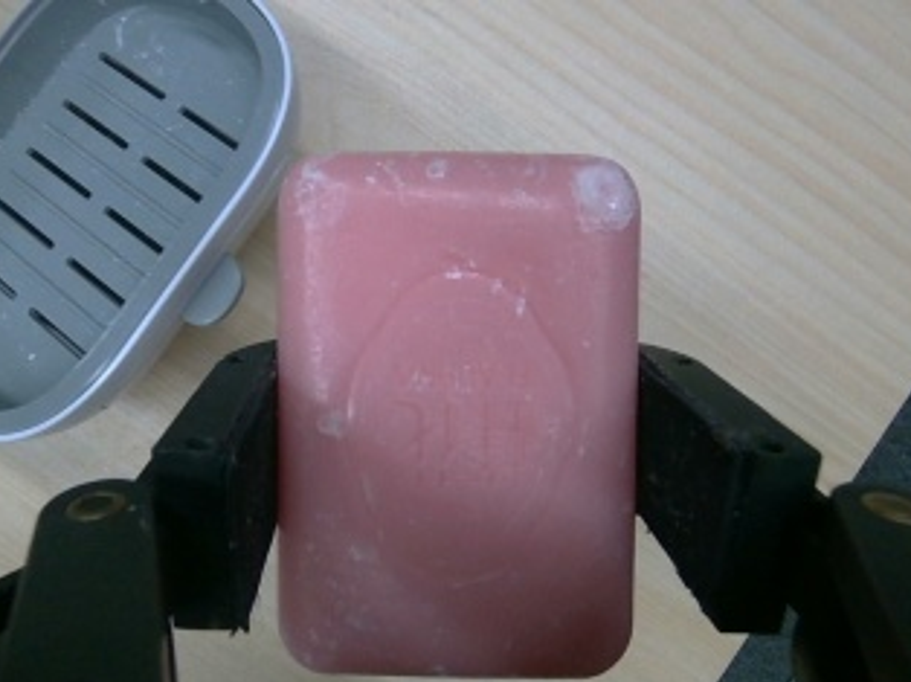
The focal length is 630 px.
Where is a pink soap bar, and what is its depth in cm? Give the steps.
Pixel: (459, 253)
Opposite edges: (279, 415), (633, 415)
Size in pixels = 633 − 279 = 354 px
Physical size ≈ 4.8 cm
Distance = focal length × physical size ÷ size in pixels = 630 × 4.8 ÷ 354 = 8.5 cm
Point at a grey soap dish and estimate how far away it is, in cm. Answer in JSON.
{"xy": [33, 213], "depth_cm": 16.8}
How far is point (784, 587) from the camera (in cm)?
7.2
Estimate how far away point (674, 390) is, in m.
0.08
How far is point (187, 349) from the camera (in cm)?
20.2
